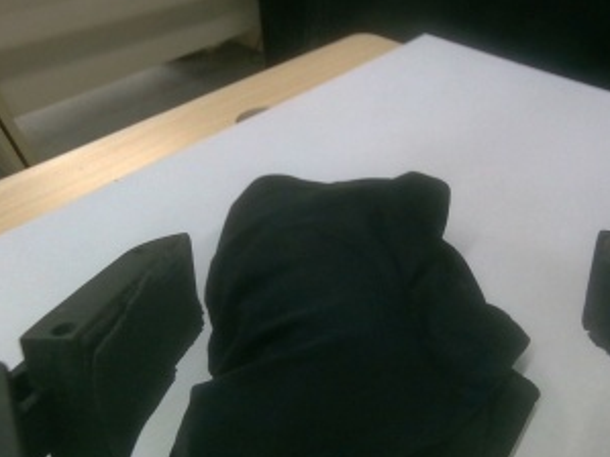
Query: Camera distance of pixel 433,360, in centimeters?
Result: 17 centimeters
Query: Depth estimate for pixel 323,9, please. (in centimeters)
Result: 127 centimeters
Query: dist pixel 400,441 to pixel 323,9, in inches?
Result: 53 inches
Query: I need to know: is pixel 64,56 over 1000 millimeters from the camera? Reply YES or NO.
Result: YES
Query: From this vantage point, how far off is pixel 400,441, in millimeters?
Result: 140 millimeters
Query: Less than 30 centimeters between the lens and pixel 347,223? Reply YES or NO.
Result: YES
